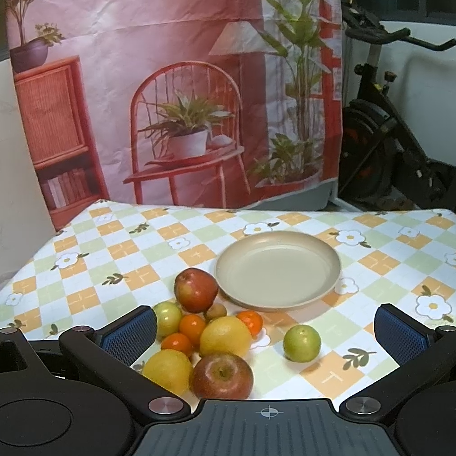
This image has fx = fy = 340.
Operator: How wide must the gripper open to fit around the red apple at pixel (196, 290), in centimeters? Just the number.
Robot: 6
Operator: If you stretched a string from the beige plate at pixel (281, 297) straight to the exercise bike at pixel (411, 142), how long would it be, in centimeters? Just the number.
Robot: 107
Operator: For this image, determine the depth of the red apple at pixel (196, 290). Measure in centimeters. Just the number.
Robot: 44
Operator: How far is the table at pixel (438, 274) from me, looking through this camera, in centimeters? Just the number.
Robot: 50
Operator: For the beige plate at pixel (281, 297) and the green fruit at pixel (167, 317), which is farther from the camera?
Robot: beige plate
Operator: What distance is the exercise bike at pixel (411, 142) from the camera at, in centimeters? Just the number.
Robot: 126
